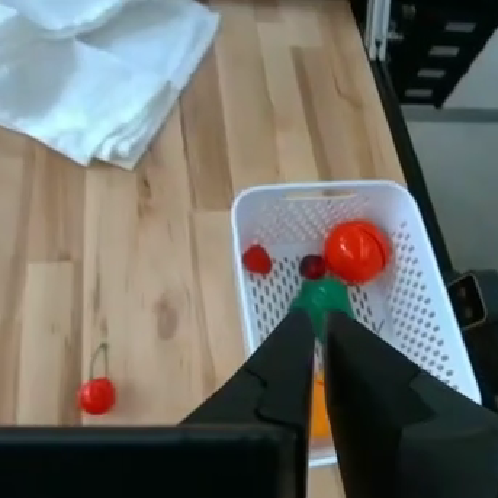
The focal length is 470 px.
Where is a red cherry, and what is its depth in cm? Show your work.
Pixel: (96, 391)
Endpoints: (79, 396), (115, 396)
Span in pixels = 115 − 79 = 36 px
Actual span ≈ 2.5 cm
Depth = focal length × actual span ÷ span in pixels = 470 × 2.5 ÷ 36 = 32.6 cm
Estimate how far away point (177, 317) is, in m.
0.387
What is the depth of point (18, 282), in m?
0.373
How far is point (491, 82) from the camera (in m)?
1.818
